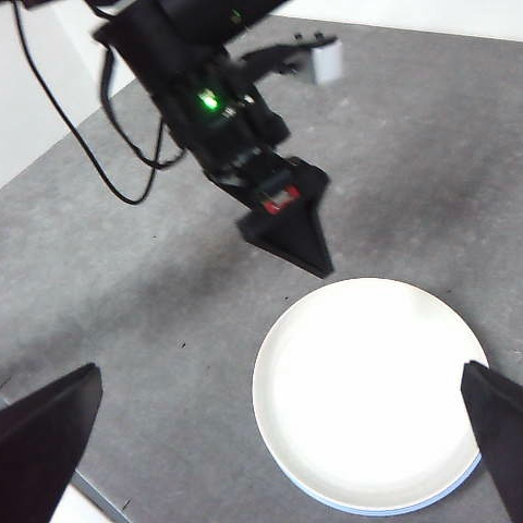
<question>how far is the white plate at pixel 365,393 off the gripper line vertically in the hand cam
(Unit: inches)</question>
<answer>Down by 7.9 inches.</answer>
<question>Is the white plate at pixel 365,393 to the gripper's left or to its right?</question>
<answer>Right.</answer>
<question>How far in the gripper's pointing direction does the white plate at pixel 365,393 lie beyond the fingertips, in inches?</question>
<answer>About 10.4 inches.</answer>
